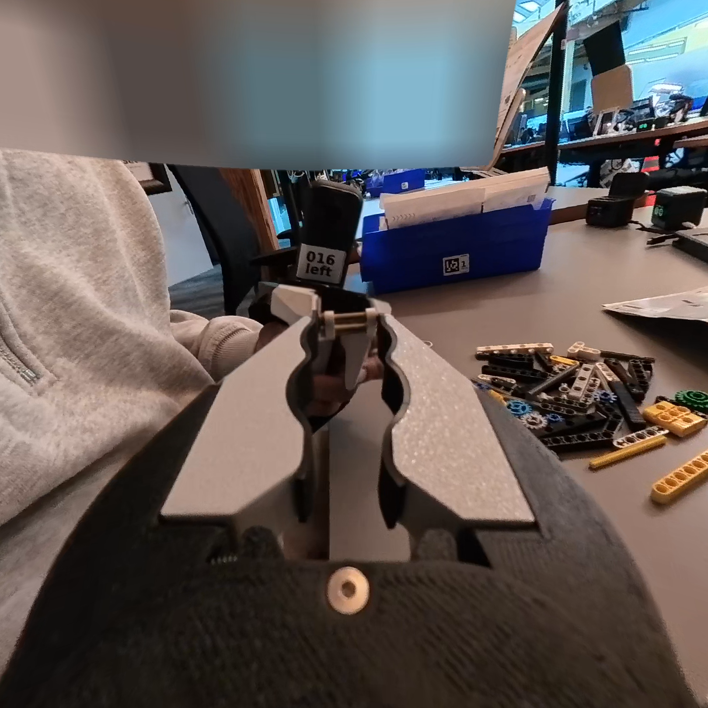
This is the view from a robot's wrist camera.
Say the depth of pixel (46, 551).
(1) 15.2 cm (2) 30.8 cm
(1)
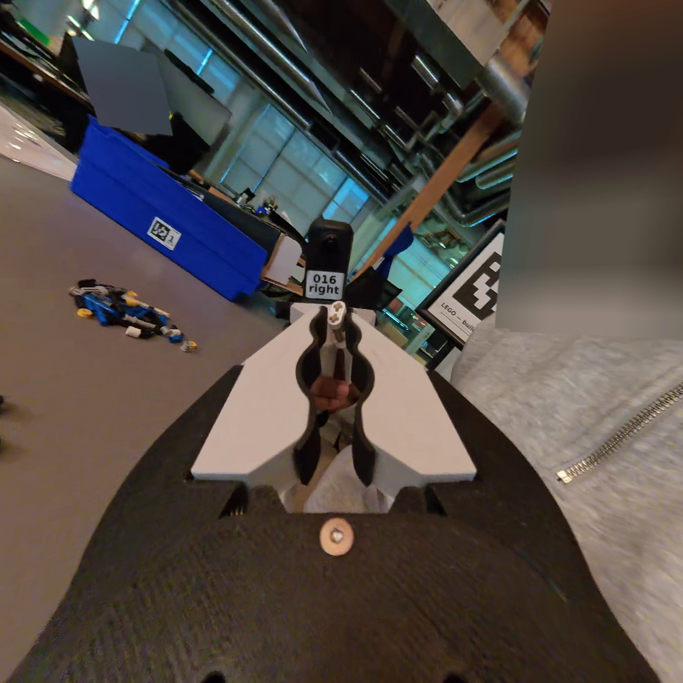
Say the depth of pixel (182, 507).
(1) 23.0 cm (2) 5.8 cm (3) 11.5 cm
(2)
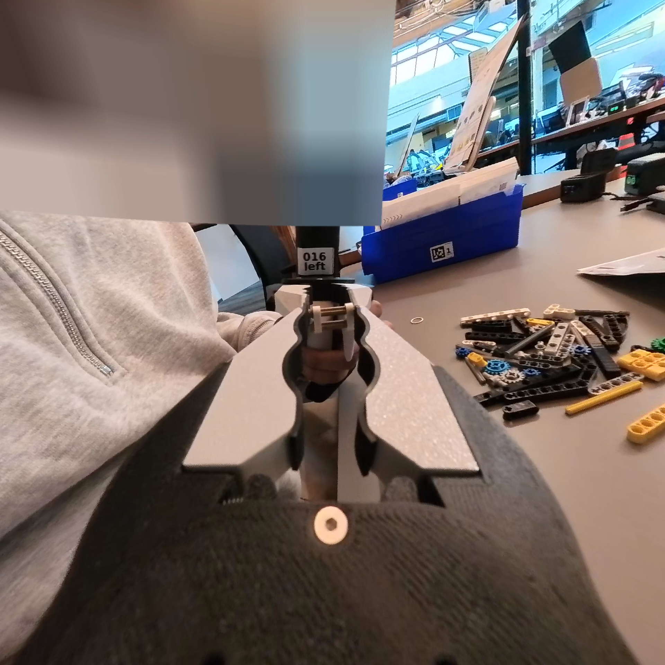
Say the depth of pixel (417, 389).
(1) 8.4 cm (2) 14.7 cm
(1)
